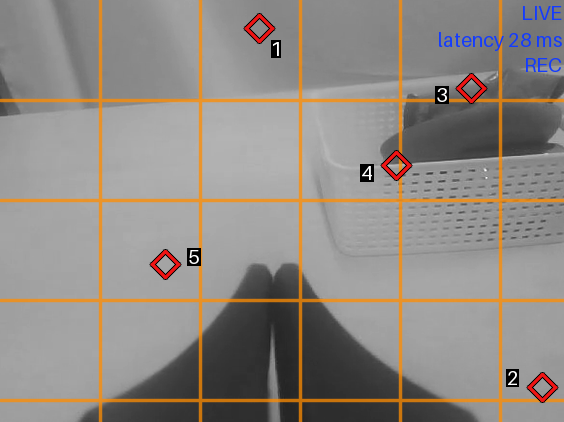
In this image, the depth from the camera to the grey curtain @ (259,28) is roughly 759 mm.
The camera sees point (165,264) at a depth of 403 mm.
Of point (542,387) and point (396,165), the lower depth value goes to point (542,387).
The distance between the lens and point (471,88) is 430 mm.
